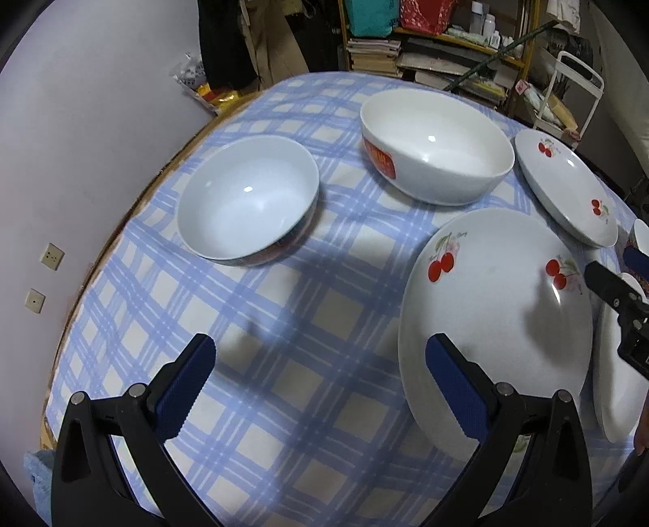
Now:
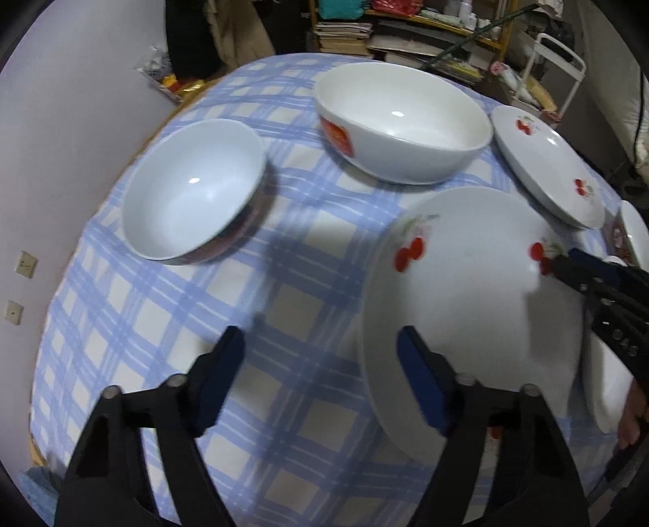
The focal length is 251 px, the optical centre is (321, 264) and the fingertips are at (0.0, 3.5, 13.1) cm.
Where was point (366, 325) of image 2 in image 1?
[403, 330]
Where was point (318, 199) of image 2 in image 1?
[361, 215]
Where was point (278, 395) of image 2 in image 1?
[319, 388]
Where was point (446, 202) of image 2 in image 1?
[474, 222]
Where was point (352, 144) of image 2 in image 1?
[393, 168]
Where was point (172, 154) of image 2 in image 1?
[227, 164]
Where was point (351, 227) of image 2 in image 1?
[390, 241]
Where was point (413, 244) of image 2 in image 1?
[444, 258]
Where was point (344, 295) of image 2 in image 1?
[382, 301]
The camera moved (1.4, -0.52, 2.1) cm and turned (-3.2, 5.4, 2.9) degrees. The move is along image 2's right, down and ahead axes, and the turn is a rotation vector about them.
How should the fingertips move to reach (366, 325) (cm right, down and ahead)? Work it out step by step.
Match in image 1: (403, 330)
Lens distortion: too large to triangulate
Depth ~ 13.0 cm
Right of the camera ~ 2.4 cm
Down from the camera ~ 3.3 cm
Offset = (right, down, depth) - fingertips = (2.4, 3.3, 13.0) - (0.0, 3.5, 13.1) = (2.4, -0.2, -0.1) cm
Between the fingers? maybe
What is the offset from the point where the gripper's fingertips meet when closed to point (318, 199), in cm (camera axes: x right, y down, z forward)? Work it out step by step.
Match in image 1: (361, 215)
Lens distortion: small
Corrected for the turn = (361, 215) rotated by (3.2, -5.4, -2.9) degrees = (335, 199)
Shift in x = 335 - 318 = 17 px
Pixels from centre = 335 - 321 = 14 px
Depth = (focal length * move right - pixels from centre * move ahead) / shift = (251 * 1.4 - 14 * 2.1) / 17 = (351.4 - 29.4) / 17 = 322 / 17 = 18.9 cm
Right of the camera = (x - centre x) * depth / focal length = (318 - 321) * 18.9 / 251 = -0.2 cm
Down from the camera = (y - centre y) * depth / focal length = (199 - 264) * 18.9 / 251 = -4.9 cm
Offset = (right, down, depth) - fingertips = (-0.2, -4.9, 18.9) - (0.0, 3.5, 13.1) = (-0.2, -8.4, 5.8) cm
Between the fingers? no
